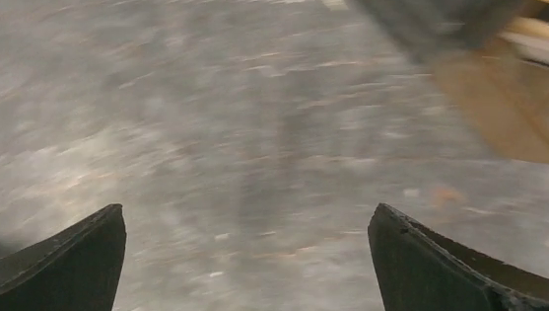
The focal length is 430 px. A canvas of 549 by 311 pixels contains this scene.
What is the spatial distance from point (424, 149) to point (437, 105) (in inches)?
1.13

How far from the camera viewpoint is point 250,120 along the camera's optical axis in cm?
26.3

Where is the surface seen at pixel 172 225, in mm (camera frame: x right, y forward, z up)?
(-63, 261, -44)

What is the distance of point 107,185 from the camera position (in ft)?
0.841

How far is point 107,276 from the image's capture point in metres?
0.126

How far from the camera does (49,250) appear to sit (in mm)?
97

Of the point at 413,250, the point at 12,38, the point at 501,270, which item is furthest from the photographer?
the point at 12,38

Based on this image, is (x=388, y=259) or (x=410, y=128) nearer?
(x=388, y=259)

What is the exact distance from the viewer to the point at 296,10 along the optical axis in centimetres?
26.2

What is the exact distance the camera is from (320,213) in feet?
0.884

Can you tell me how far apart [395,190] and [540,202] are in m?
0.096

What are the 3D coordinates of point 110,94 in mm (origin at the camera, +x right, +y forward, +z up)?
(-100, 254, 37)

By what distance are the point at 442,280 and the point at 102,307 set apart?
0.093 m

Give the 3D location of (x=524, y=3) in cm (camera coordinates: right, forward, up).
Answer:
(12.4, 21.9, 7.6)

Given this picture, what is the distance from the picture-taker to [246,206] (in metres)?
0.265

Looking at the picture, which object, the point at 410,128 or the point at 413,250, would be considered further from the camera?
the point at 410,128

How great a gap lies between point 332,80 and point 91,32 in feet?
0.490

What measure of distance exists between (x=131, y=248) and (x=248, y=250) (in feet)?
0.240

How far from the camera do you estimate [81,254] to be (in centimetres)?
10.7

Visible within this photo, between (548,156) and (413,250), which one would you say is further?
(548,156)

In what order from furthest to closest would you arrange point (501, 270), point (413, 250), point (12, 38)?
point (12, 38) > point (413, 250) > point (501, 270)

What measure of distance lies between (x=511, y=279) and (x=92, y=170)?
9.18 inches

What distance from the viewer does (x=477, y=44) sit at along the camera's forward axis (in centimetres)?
20.8
